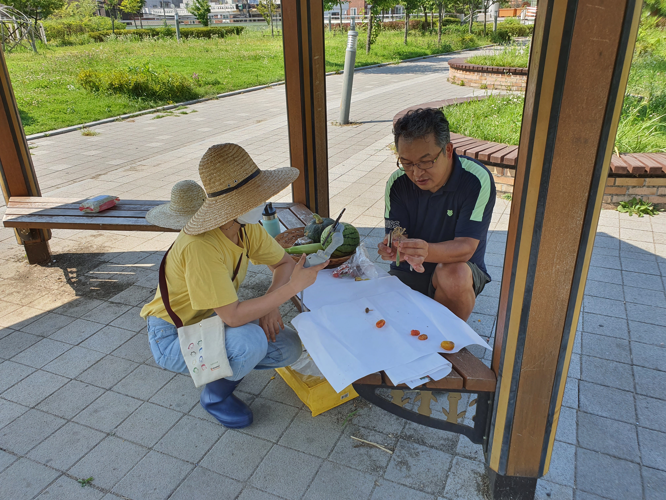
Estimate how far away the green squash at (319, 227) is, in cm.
232.1
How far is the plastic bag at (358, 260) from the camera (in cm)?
205.0
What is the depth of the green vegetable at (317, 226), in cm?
232.1
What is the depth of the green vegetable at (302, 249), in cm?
218.3
